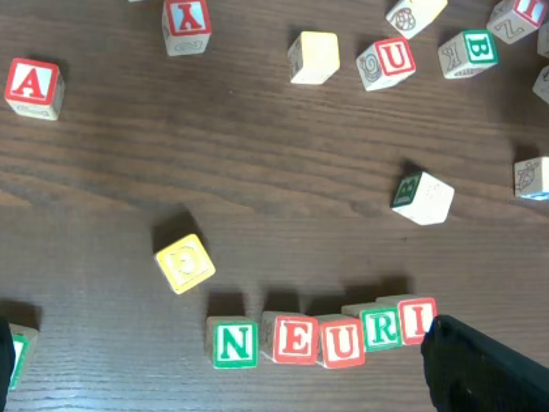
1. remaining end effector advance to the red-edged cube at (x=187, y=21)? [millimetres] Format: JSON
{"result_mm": 258}
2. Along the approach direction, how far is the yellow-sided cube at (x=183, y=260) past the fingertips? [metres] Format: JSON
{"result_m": 0.159}
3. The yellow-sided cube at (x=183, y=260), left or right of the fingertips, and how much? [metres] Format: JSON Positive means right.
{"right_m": -0.020}
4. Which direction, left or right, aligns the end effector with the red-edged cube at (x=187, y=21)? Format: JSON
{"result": "left"}
